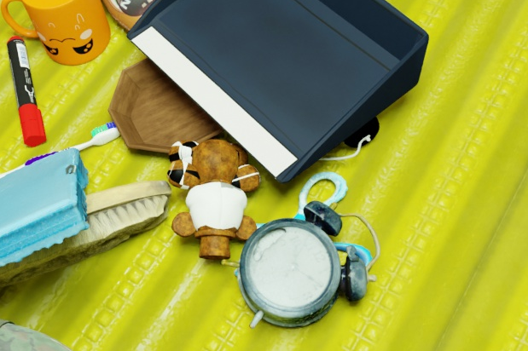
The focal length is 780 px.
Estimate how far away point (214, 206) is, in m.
0.672
